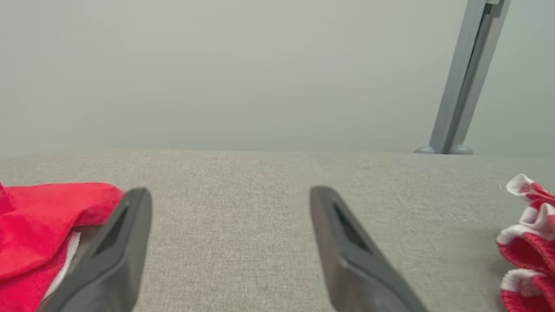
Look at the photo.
Can you tell me whether the spot at x=464, y=79 or the spot at x=264, y=239 is closer to the camera? -> Closer: the spot at x=264, y=239
Work out how far the spot at x=400, y=101 is from the camera's viewpoint. -> The depth is 0.725 m.
Which is closer to the camera if you compare the spot at x=531, y=287 and the spot at x=344, y=238? -> The spot at x=344, y=238.
Is the distance from the camera to the spot at x=465, y=225 smaller than the distance from the camera to the spot at x=316, y=32? True or false? -> true
What distance separates the spot at x=531, y=287 from the spot at x=344, y=238? -> roughly 0.214 m
